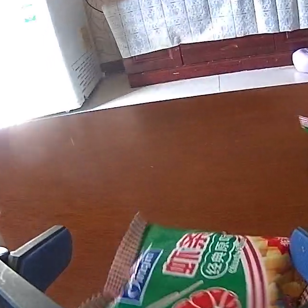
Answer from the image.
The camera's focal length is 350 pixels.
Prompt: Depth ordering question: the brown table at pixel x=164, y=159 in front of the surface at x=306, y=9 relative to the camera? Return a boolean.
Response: true

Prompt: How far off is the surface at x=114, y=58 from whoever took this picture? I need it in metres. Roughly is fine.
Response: 2.3

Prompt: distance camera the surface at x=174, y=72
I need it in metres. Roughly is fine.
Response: 1.9

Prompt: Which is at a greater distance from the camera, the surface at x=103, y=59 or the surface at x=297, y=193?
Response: surface at x=103, y=59

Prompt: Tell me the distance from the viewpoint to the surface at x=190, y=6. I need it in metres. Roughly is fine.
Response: 1.7

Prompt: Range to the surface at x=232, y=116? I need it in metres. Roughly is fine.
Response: 0.4

